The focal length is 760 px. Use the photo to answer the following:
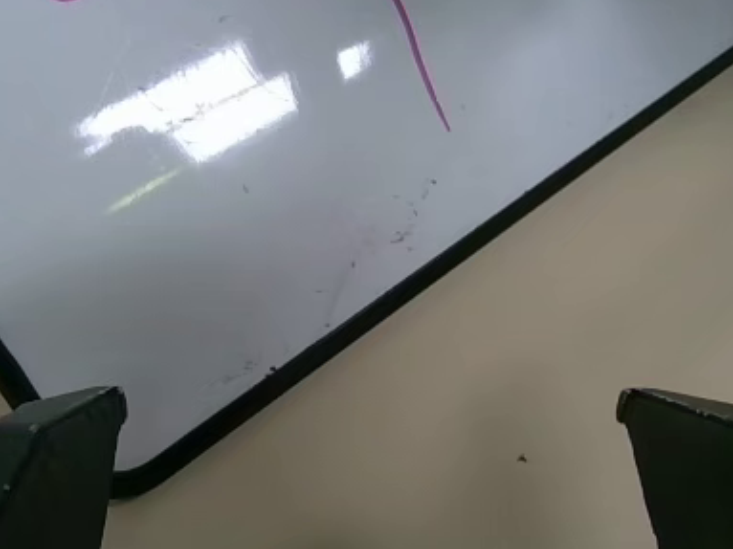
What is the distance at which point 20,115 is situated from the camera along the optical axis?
0.128 metres

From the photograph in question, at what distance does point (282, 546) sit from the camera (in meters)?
0.131

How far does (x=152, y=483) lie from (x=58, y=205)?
0.052m

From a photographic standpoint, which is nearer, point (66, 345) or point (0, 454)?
point (0, 454)

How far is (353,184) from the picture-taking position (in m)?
0.159

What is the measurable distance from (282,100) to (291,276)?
3.6cm

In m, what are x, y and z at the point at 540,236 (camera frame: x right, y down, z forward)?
(0.041, -0.009, 0.182)

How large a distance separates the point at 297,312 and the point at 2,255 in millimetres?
55

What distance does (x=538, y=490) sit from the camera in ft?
0.473

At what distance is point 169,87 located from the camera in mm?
143

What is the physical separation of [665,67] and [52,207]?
0.539 ft

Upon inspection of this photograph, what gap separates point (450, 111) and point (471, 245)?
1.21 inches

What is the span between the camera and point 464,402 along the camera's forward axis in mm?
154

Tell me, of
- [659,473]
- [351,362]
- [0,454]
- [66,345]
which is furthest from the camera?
[351,362]

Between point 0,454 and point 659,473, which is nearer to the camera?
point 0,454

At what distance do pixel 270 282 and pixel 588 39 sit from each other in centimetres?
11.0

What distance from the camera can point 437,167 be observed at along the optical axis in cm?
17.0

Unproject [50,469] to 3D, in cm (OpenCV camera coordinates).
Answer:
(-3.2, 2.0, 7.3)

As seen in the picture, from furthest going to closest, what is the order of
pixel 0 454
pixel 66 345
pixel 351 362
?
pixel 351 362 > pixel 66 345 > pixel 0 454

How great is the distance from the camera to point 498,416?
15.4 cm

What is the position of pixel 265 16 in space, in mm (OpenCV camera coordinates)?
(-21, -52, 155)

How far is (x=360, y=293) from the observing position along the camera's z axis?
155 mm

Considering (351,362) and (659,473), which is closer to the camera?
(659,473)
